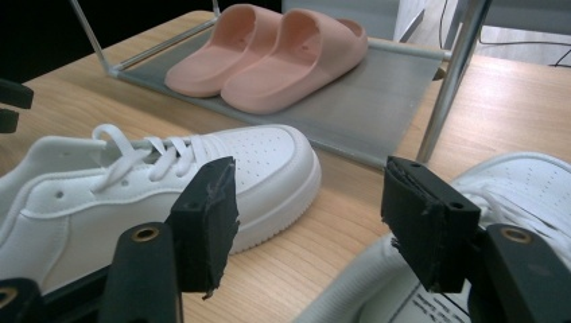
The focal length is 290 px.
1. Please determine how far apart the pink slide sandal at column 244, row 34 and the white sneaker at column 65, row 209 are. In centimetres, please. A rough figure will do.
37 centimeters
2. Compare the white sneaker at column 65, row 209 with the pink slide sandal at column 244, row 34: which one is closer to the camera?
the white sneaker
